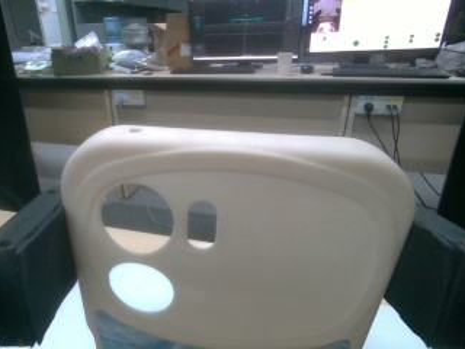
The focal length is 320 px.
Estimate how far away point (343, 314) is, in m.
0.077
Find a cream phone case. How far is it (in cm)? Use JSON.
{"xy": [236, 240], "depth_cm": 7.4}
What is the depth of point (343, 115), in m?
1.443
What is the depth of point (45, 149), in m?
2.846
